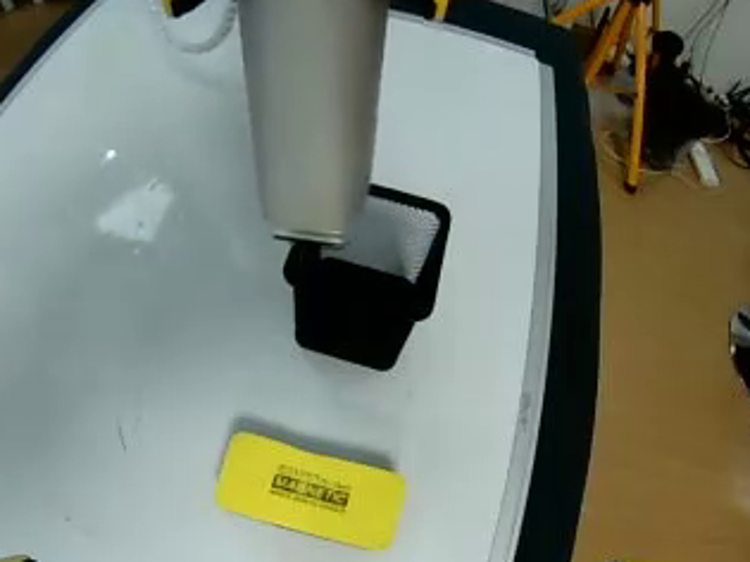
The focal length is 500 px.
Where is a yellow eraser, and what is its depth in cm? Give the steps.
Pixel: (327, 496)
Edges: (221, 467), (398, 516)
Size in the image = sqrt((398 - 221)**2 + (516 - 467)**2) = 184 px
Physical size ~ 10.9 cm
Distance from the camera = focal length * physical size / size in the image = 500 * 10.9 / 184 = 29.6 cm
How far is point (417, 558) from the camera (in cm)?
30.0
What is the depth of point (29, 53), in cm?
46.6
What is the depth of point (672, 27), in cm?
154.2
